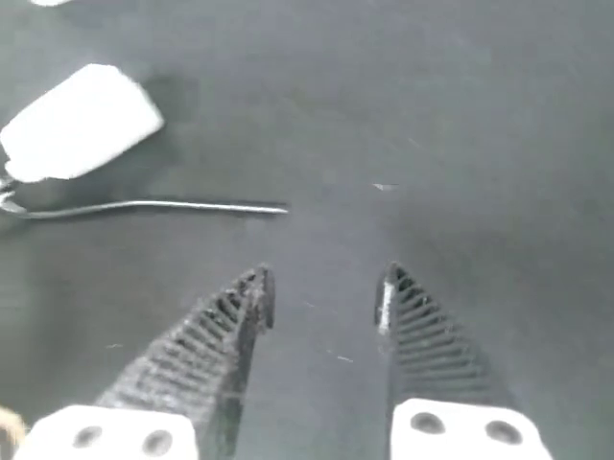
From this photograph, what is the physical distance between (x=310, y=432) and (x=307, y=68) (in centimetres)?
15.3

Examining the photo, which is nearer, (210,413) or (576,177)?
(210,413)

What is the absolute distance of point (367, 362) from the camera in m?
0.182

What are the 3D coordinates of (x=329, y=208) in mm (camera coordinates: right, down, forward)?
(12, -6, 180)

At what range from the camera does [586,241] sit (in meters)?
0.169

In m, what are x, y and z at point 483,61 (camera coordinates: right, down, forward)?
(0.070, -0.062, 0.169)

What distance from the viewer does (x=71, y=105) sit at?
0.161 metres

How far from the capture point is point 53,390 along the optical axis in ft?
0.653

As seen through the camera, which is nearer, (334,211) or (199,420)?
(199,420)

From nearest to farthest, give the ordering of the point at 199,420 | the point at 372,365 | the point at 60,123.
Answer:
1. the point at 199,420
2. the point at 60,123
3. the point at 372,365

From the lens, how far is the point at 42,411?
7.89 inches

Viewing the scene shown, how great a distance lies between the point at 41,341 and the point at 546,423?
219 millimetres

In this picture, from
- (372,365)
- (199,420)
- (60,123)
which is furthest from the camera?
(372,365)

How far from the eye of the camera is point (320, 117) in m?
0.177

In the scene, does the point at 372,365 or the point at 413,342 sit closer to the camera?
the point at 413,342

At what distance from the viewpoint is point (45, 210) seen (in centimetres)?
19.3

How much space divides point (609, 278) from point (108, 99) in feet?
0.662

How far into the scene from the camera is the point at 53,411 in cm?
20.0

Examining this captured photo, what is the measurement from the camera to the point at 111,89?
6.29 inches

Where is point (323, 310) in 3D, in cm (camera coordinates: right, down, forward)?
(0.9, 3.7, 18.3)

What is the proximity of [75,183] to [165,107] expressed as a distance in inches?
2.06

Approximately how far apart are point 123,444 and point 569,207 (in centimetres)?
17.0

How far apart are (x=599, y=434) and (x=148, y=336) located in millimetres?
191
